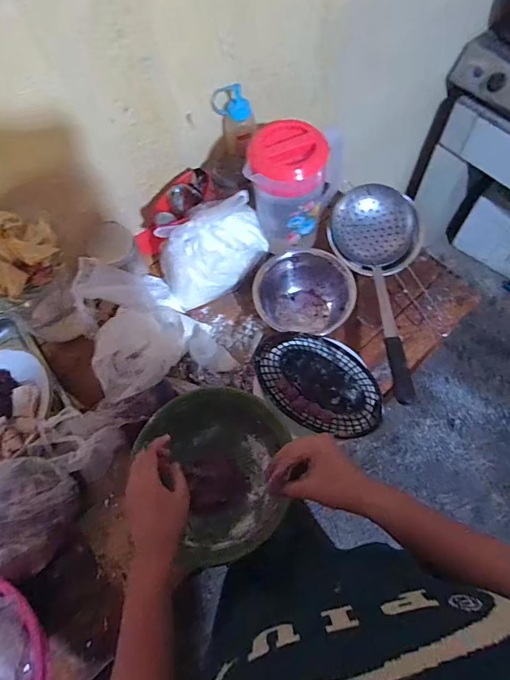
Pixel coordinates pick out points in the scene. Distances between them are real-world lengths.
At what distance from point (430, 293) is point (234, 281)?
0.38 meters

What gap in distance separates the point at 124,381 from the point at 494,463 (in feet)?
4.43

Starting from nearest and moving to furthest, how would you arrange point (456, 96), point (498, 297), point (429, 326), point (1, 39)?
point (1, 39) < point (429, 326) < point (456, 96) < point (498, 297)

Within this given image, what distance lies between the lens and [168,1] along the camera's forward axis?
61.4cm

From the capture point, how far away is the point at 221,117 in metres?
0.81

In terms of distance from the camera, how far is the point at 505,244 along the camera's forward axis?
158.0 centimetres

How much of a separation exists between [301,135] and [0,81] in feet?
1.40

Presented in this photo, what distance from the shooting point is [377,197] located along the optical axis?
776 millimetres

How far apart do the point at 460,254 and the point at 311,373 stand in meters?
1.43

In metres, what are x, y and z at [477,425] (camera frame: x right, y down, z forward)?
(0.824, 0.315, 1.450)

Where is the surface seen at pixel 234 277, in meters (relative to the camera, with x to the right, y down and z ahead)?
(-0.038, -0.121, 0.768)

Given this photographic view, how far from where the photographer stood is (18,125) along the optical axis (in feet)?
2.01

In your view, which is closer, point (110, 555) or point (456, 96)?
point (110, 555)

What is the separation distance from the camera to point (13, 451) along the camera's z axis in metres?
0.65

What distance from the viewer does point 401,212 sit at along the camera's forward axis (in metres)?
0.77

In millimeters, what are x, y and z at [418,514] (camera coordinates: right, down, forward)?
(167, 178, 398)

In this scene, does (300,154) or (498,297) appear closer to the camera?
(300,154)

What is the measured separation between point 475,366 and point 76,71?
154.8 centimetres

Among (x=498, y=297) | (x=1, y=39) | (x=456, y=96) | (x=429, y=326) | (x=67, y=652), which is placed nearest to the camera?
(x=1, y=39)

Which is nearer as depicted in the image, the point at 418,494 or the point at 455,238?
the point at 418,494

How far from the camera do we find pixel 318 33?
81.9 centimetres

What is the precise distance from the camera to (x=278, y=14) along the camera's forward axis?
2.445 ft

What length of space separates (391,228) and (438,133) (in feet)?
2.99
